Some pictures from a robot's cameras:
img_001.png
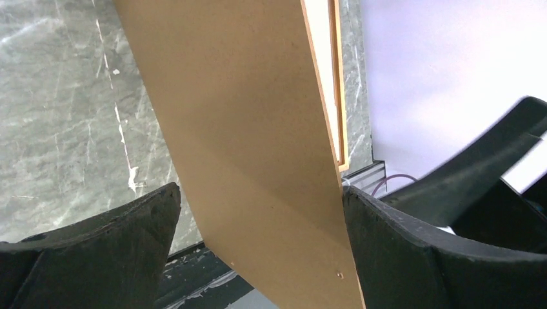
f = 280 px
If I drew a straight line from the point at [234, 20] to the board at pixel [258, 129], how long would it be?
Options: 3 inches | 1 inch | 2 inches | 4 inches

3 inches

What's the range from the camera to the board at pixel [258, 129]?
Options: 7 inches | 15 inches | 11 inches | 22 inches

7 inches

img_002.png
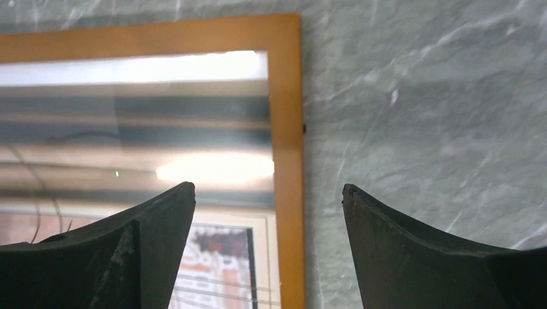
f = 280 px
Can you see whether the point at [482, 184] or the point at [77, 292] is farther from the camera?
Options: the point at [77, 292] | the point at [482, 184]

the point at [482, 184]

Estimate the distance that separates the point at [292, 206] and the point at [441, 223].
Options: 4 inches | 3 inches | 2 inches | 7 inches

4 inches

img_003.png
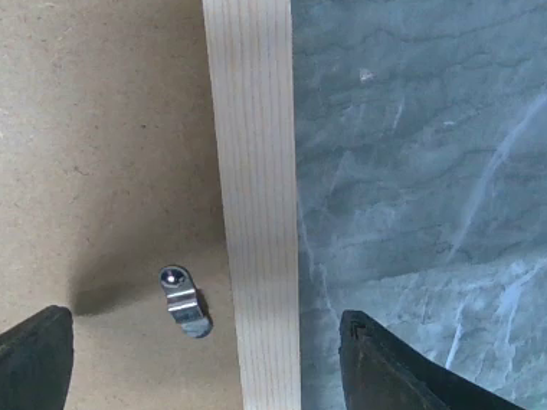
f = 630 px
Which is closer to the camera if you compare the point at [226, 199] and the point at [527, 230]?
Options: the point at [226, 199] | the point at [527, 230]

the point at [226, 199]

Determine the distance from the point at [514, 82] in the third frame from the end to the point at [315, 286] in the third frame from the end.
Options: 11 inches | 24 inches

24 inches

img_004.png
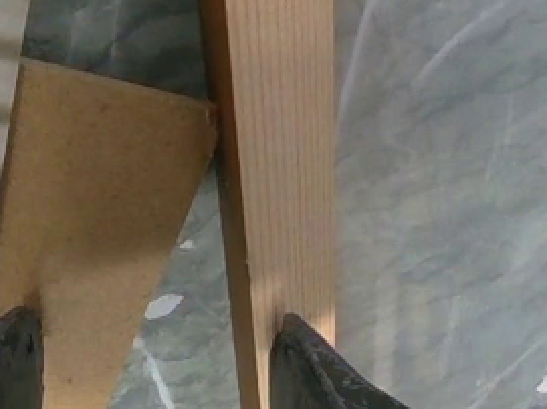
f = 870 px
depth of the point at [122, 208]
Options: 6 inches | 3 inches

6 inches

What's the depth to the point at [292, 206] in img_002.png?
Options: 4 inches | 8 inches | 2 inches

8 inches

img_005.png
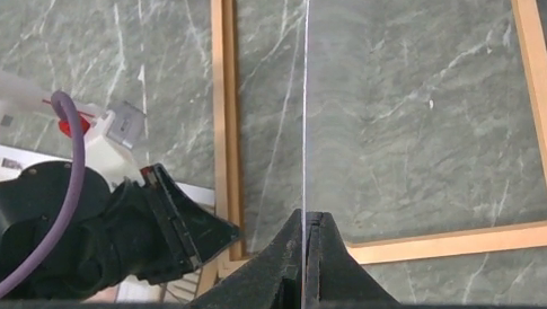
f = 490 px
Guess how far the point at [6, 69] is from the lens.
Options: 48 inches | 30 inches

30 inches

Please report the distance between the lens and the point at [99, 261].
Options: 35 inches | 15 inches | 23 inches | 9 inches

15 inches

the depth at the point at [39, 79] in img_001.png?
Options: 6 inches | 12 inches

12 inches

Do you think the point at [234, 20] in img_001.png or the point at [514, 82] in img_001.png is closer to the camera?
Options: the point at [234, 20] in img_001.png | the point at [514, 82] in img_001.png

the point at [234, 20] in img_001.png

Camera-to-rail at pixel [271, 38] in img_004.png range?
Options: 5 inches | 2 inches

5 inches

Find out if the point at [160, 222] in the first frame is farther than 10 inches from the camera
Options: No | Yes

No

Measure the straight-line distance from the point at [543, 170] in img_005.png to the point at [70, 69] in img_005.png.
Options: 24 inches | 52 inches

24 inches

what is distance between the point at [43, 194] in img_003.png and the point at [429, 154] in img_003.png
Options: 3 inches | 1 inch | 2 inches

3 inches

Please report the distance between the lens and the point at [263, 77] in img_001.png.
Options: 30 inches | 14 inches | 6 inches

6 inches

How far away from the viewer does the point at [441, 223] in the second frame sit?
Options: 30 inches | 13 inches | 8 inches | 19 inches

8 inches

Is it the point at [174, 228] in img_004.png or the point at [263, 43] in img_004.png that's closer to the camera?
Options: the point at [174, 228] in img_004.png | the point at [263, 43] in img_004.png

the point at [263, 43] in img_004.png

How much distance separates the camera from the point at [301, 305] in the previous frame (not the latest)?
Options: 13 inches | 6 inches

6 inches

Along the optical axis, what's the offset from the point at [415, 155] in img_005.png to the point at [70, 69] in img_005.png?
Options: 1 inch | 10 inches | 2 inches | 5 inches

10 inches

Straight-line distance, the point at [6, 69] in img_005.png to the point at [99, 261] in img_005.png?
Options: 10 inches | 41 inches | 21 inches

21 inches

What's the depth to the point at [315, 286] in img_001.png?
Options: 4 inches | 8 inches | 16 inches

8 inches

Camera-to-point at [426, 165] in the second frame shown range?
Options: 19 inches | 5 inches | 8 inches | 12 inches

8 inches

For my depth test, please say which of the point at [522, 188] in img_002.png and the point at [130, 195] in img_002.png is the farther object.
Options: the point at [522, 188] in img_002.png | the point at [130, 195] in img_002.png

the point at [130, 195] in img_002.png

